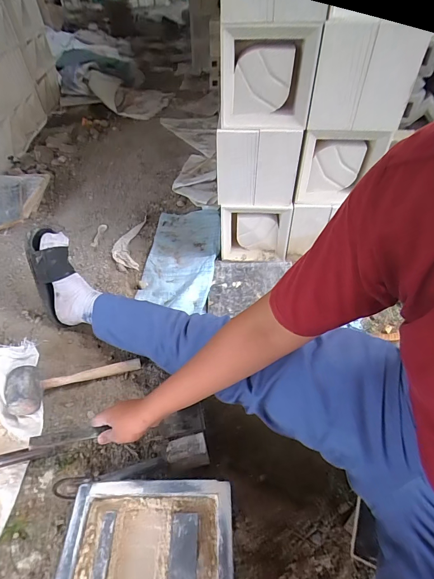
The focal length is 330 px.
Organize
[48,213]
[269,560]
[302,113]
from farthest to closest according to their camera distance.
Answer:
1. [48,213]
2. [302,113]
3. [269,560]

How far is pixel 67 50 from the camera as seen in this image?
216.4cm

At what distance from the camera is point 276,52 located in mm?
743

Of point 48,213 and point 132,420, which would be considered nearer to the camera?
point 132,420

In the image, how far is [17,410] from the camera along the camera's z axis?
2.347 ft

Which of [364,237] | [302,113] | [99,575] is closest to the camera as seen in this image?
[364,237]

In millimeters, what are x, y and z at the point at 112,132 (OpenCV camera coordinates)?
(-632, -942, 1995)

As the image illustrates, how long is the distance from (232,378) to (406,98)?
768mm

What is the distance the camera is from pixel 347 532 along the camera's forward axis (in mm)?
578

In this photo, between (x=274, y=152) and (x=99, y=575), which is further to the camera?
(x=274, y=152)

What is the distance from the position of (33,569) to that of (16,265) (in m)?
0.854

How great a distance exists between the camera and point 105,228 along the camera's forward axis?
1239 mm

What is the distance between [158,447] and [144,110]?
2406mm

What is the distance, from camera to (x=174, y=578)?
45.0 cm

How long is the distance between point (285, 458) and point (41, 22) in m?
2.233

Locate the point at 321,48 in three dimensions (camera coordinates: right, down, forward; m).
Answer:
(0.227, -0.522, 0.720)

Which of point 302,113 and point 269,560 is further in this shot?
point 302,113

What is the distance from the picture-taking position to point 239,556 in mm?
567

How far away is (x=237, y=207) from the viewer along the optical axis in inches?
37.86

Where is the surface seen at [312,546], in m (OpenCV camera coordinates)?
(0.163, 0.438, 0.566)

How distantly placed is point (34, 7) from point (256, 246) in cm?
165.5

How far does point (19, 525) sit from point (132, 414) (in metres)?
0.306

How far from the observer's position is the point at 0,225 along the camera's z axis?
3.849 feet
